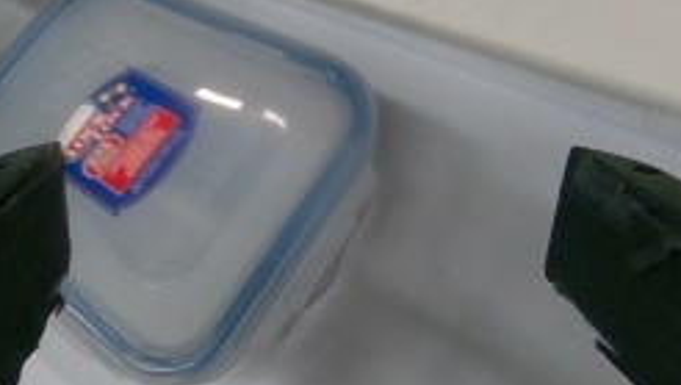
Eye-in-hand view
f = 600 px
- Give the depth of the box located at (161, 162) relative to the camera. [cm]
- about 15.0 cm
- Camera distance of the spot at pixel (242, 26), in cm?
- about 16.6 cm
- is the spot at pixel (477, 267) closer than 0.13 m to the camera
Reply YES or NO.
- NO
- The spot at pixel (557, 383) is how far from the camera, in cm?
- about 16.5 cm
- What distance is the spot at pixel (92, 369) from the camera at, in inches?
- about 7.3 in
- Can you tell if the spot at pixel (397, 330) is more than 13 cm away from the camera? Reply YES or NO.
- YES
